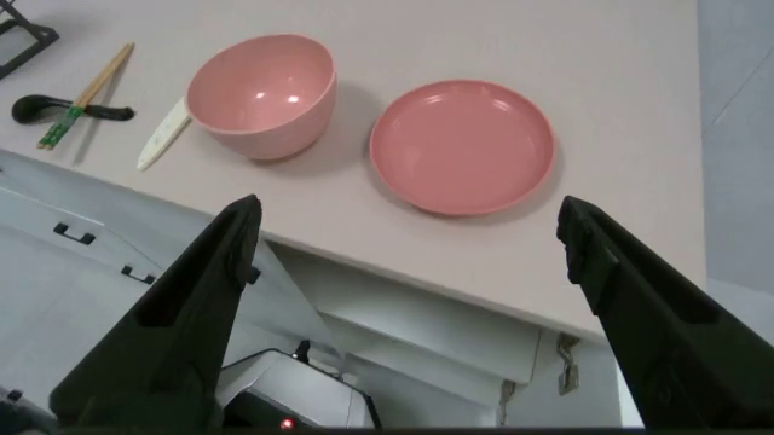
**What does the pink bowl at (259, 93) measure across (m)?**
approximately 0.145 metres

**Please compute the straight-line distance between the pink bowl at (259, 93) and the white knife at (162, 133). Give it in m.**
approximately 0.121 metres

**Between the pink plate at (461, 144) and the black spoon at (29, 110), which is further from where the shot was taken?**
the black spoon

